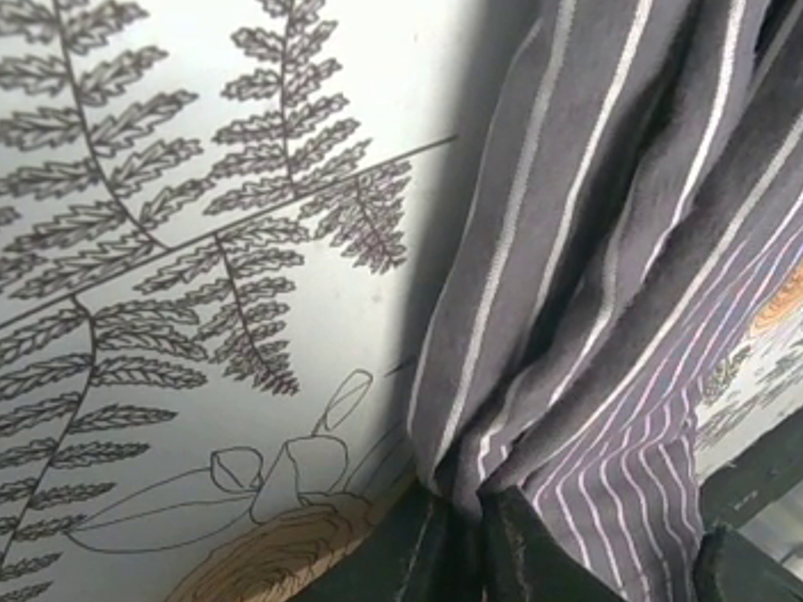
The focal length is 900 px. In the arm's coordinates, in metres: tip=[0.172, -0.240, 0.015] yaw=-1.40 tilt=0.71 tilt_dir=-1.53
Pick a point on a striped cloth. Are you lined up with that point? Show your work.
Striped cloth: at (673, 170)
Going straight down, the gripper lands at: (445, 473)
Error right in the picture ≈ 0.024 m
Error up in the picture ≈ 0.063 m
Picture right, in the arm's axes = (cos(yaw), sin(yaw)) = (cos(-1.40), sin(-1.40)) = (0.170, -0.985)
Picture up, in the arm's axes = (-sin(yaw), cos(yaw)) = (0.985, 0.170)
Move = error right × picture right + error up × picture up = 0.024 × (0.170, -0.985) + 0.063 × (0.985, 0.170) = (0.066, -0.013) m
Target = tip + move = (0.172, -0.240) + (0.066, -0.013) = (0.238, -0.253) m
Length of the move = √(0.066² + (-0.013)²) = 0.067 m
Lined up (within 0.02 m)? 0.067 ≥ 0.02, so no
